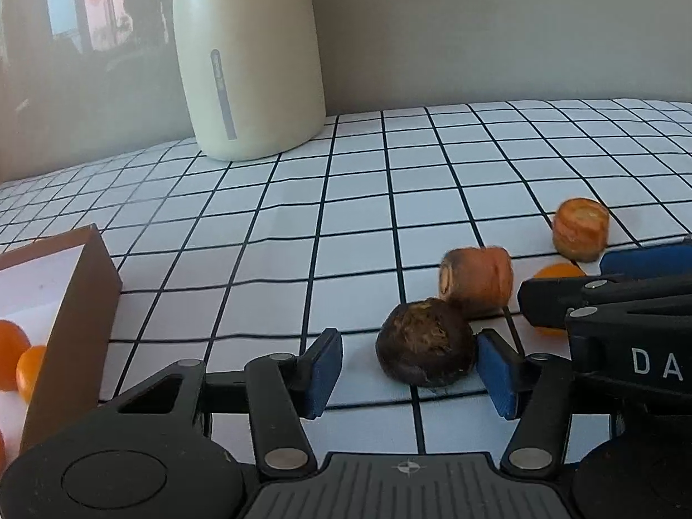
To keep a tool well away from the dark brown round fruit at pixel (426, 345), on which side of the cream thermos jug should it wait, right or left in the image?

left

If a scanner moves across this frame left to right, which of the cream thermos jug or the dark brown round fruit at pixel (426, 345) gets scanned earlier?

the cream thermos jug

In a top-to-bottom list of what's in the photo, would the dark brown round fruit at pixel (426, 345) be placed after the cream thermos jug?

yes

